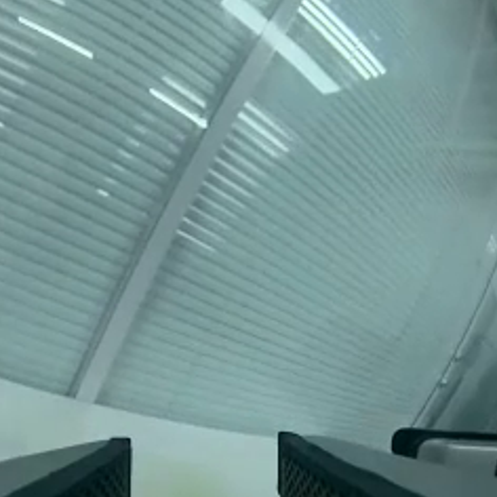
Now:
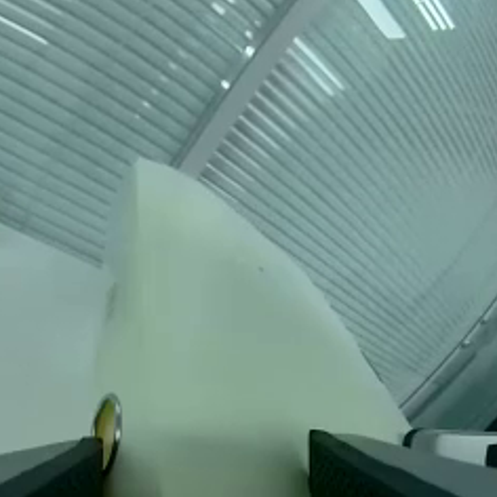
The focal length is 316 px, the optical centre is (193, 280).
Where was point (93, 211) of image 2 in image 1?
[51, 332]
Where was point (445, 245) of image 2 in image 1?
[410, 282]
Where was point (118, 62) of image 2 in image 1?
[49, 188]
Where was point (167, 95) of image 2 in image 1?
[102, 212]
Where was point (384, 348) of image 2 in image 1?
[370, 392]
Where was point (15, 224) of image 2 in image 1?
out of view
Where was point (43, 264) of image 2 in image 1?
[8, 400]
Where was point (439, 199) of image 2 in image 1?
[394, 242]
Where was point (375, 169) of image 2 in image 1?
[324, 233]
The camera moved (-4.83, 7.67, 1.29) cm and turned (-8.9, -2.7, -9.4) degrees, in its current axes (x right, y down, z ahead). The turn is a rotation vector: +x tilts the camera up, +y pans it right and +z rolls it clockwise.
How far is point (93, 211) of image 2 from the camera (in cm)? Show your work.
Same point in image 1: (51, 332)
Lens distortion: too large to triangulate
Depth ≈ 45.7 cm
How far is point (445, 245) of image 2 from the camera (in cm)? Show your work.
Same point in image 1: (410, 282)
Lens distortion: too large to triangulate
Depth ≈ 66.7 cm
